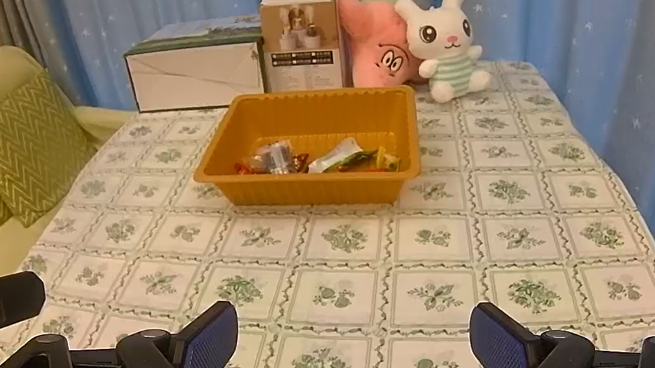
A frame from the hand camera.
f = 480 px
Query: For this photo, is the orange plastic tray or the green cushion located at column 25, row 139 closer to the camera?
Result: the orange plastic tray
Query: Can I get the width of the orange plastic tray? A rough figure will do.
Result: 27 cm
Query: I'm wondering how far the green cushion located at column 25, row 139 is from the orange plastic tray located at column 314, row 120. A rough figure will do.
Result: 103 cm
